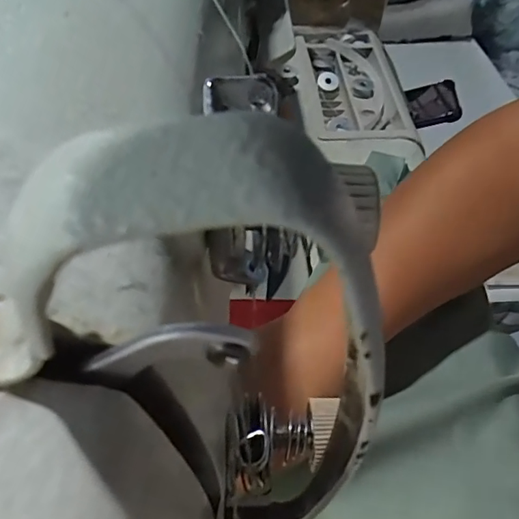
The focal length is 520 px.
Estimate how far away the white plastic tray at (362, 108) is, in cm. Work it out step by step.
Edge pixels: (350, 32), (410, 170)
Physical size ≈ 13.9 cm
Size in pixels = √((410 - 350)² + (170 - 32)²) = 150 px
Depth = focal length · physical size / size in pixels = 520 · 13.9 / 150 = 48.2 cm
